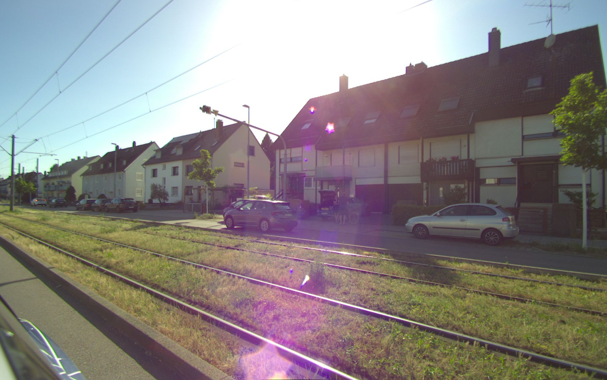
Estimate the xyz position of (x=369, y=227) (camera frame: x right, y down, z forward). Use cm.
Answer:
(382, 206, 1715)

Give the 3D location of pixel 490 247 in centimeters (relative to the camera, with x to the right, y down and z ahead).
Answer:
(664, 196, 1092)

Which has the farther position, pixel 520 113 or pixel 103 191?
pixel 103 191

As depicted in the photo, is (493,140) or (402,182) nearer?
(493,140)

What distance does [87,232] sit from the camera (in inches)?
545

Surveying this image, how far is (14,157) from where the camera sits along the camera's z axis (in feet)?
98.7

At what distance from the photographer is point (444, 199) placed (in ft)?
69.1

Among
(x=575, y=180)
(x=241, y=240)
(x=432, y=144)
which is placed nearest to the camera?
(x=241, y=240)

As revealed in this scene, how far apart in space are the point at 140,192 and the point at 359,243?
5607 cm

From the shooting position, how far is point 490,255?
920cm

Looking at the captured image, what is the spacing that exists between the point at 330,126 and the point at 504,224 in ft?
64.4

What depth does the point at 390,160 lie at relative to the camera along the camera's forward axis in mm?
23649

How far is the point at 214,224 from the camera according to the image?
20.5 meters

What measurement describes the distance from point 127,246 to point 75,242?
7.26 ft

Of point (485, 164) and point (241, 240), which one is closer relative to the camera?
point (241, 240)

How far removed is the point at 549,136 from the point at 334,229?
16.1 metres

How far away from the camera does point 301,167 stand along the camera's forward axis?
29.6 metres

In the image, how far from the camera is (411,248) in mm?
10378

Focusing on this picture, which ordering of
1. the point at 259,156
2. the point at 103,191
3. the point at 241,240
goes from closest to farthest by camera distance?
the point at 241,240, the point at 259,156, the point at 103,191

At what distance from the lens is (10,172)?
29930 millimetres

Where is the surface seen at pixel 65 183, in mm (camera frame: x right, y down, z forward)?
(-57306, -1188, 77472)

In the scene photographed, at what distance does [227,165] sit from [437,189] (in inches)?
1048

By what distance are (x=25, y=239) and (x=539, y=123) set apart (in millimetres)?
24808
